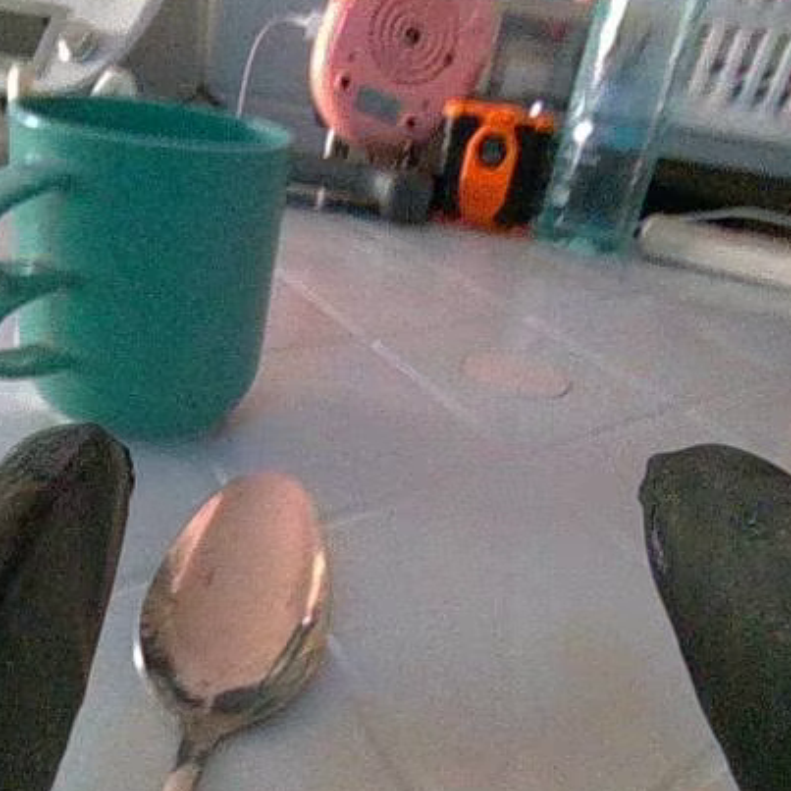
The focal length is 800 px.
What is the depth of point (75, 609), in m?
0.081
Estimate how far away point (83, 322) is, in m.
0.214
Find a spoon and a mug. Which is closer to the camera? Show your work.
Spoon: pixel (234, 589), depth: about 17.6 cm
Mug: pixel (148, 256), depth: about 20.2 cm
Comparison: 17.6 < 20.2
Closer to the camera: spoon
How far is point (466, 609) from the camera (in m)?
0.205
